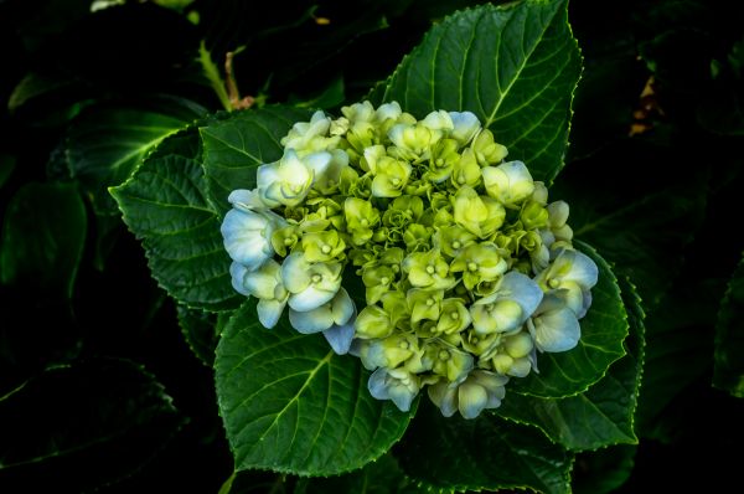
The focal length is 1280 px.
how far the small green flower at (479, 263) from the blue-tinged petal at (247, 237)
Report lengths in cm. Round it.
That's roughly 9cm.
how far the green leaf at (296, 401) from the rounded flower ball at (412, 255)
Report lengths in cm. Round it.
That's roughly 8cm.
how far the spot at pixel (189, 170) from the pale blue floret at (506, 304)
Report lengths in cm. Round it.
That's roughly 19cm.
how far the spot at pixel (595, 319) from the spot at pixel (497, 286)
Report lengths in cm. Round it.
That's roughly 7cm.
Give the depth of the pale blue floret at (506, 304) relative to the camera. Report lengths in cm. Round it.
Approximately 45cm.
